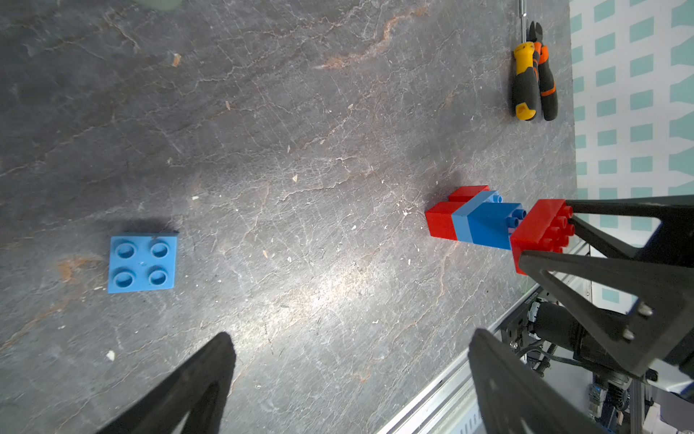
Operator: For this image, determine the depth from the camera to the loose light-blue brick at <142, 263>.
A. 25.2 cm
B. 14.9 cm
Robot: B. 14.9 cm
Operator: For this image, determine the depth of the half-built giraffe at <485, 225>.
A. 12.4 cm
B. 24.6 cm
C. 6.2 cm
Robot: B. 24.6 cm
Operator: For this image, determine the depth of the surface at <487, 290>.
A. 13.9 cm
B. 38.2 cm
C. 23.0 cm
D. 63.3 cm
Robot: B. 38.2 cm
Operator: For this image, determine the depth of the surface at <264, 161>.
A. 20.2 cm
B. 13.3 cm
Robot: A. 20.2 cm
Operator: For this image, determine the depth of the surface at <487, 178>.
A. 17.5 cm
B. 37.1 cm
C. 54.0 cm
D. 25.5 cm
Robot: B. 37.1 cm
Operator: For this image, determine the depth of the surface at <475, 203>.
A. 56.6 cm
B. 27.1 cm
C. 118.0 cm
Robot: B. 27.1 cm
